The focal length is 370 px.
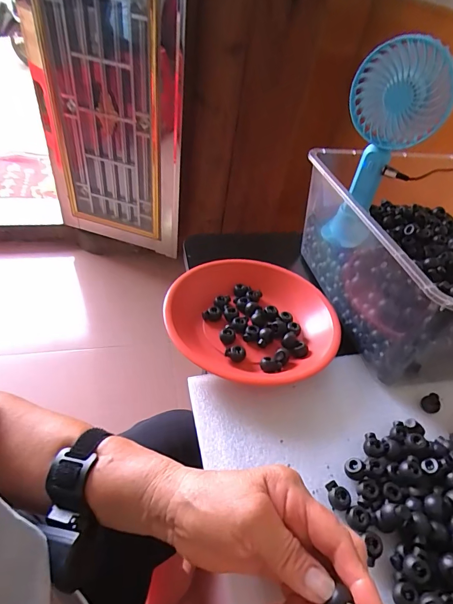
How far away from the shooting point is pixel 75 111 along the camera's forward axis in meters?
1.124

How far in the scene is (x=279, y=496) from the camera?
0.244m

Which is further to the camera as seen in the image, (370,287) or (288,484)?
(370,287)

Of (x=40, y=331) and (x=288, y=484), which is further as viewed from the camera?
(x=40, y=331)

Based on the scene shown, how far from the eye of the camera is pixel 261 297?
0.469 metres

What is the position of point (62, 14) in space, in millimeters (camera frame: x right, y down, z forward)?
(-403, -704, 909)

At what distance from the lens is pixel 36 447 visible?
0.996 ft

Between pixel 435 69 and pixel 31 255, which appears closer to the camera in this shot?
pixel 435 69

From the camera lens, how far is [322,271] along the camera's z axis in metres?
0.496

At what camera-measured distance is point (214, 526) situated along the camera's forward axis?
233 millimetres

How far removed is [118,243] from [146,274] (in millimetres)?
167

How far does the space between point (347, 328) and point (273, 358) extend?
115mm

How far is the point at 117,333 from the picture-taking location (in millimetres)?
1752

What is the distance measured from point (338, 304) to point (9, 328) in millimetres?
1675

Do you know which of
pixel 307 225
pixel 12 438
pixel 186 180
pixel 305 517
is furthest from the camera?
pixel 186 180

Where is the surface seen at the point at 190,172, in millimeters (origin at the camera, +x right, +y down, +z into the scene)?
(-131, -468, 1342)

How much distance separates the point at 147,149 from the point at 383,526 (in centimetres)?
118.2

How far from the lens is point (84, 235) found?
4.951ft

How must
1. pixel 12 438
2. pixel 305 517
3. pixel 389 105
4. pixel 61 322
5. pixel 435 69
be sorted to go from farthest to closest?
pixel 61 322
pixel 389 105
pixel 435 69
pixel 12 438
pixel 305 517

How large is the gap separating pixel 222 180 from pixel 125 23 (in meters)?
0.618

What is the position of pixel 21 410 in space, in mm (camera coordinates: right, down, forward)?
(-186, 98, 337)

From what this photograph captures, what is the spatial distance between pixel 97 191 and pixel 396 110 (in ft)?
3.838

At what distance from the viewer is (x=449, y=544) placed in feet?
0.904
